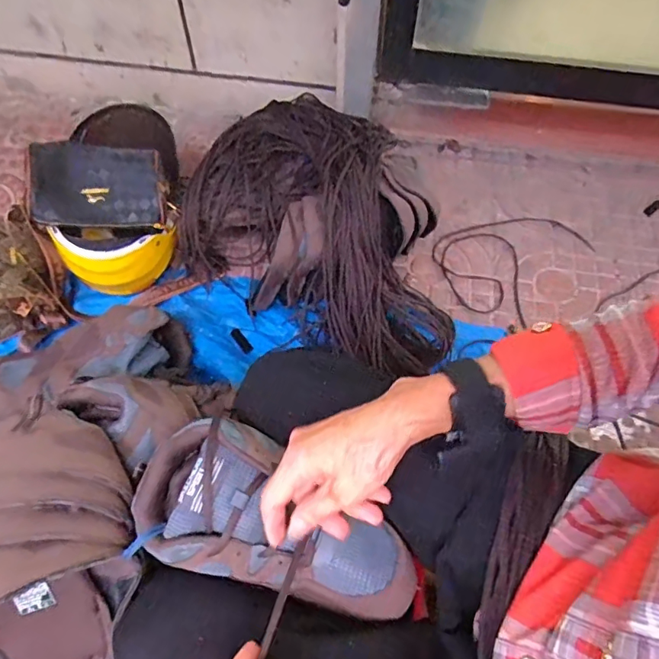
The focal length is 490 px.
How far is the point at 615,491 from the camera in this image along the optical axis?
342mm

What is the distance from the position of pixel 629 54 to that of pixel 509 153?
5.173ft

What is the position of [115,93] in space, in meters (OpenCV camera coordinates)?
(-0.537, -0.592, 1.230)

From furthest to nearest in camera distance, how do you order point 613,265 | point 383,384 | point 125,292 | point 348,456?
point 613,265 → point 125,292 → point 383,384 → point 348,456

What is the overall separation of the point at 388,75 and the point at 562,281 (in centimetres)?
65.2

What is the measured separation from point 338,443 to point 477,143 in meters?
1.042

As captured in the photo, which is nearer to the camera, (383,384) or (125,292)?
(383,384)

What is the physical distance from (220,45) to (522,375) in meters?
1.072

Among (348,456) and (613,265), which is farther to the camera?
(613,265)

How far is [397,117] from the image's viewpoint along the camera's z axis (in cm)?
118.0

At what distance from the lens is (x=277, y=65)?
1107 millimetres

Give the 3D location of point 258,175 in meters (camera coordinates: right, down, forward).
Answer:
(-0.131, -0.285, 0.910)

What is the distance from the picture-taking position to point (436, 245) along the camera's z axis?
1.025 metres

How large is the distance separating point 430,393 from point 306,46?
3.234ft

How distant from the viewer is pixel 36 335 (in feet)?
2.823

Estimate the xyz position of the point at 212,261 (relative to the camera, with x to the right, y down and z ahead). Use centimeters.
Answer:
(-22.5, -13.0, 94.2)

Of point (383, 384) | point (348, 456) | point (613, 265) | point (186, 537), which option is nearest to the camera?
point (348, 456)

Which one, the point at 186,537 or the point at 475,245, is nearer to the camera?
the point at 186,537

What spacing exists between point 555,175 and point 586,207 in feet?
0.349

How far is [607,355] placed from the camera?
309mm

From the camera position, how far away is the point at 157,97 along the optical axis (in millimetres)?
1227

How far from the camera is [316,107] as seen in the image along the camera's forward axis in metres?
0.973

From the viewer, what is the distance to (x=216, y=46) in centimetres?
108.6
